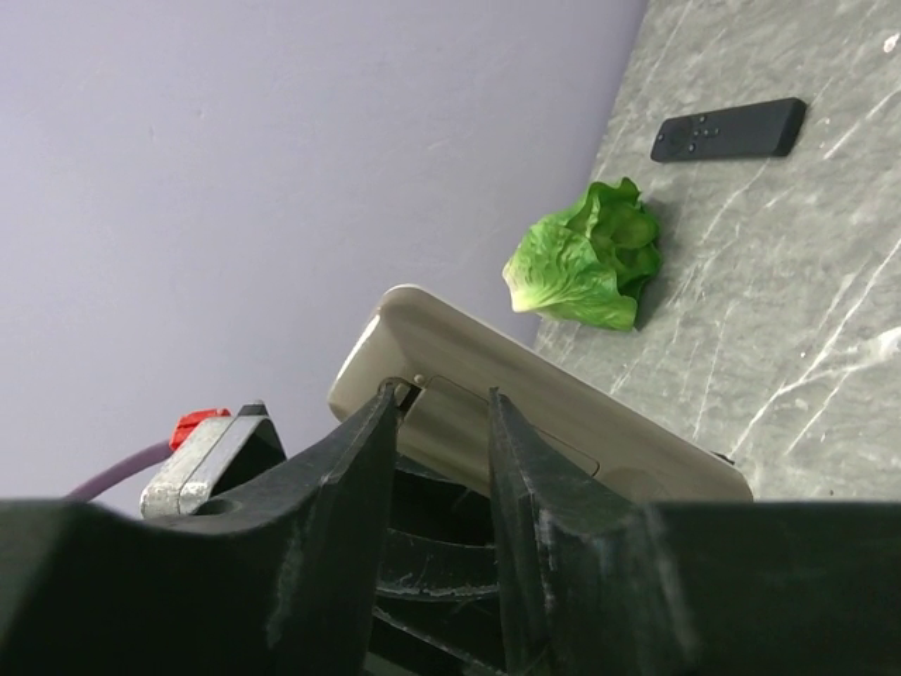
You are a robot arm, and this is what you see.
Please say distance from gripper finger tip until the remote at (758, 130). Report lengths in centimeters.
35.8
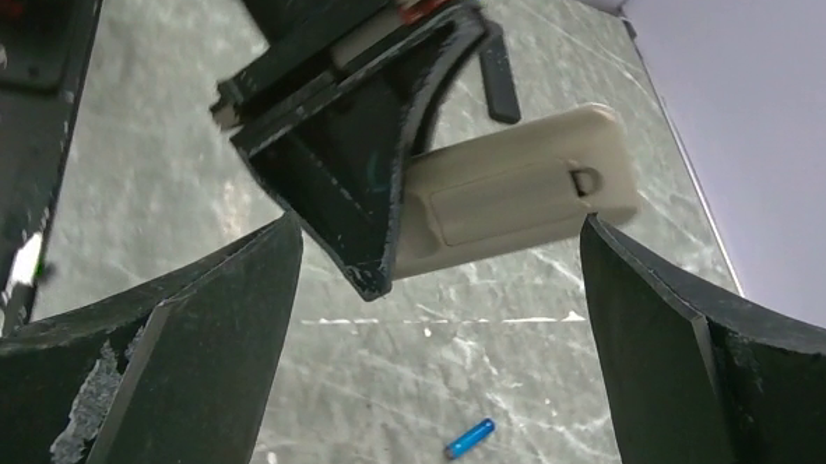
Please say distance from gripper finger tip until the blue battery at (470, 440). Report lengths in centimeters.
30.6
